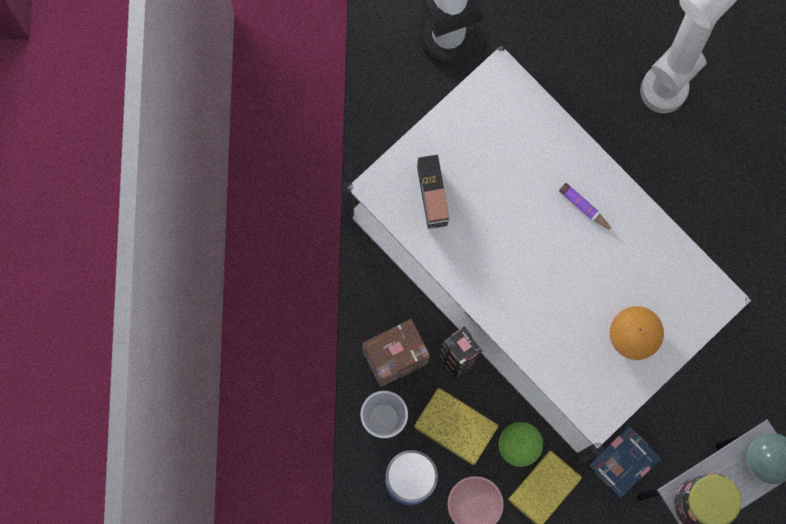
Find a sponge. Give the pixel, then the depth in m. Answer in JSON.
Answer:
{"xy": [544, 488], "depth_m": 2.856}

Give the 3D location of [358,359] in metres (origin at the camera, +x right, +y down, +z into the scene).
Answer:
(-0.052, 0.145, 2.918)

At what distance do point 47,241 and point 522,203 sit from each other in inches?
55.98

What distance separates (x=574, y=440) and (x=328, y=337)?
1.042m

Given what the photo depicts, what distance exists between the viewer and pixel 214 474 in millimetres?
3775

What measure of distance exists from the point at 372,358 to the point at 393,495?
201 millimetres

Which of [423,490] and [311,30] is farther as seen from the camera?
[311,30]

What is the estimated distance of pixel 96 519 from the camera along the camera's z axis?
378.6cm

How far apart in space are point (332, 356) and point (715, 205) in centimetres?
110.4

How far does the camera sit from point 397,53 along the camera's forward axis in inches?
117.84

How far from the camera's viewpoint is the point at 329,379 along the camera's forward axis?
3.835 meters

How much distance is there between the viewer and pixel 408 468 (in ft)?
9.132

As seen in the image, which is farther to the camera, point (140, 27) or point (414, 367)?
point (414, 367)

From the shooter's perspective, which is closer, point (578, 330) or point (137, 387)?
point (137, 387)

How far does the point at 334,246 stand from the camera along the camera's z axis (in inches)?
152.66

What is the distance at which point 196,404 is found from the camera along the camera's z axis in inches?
131.59

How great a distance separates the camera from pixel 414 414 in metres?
2.906

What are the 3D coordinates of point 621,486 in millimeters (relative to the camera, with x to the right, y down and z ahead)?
(336, 330, 2868)
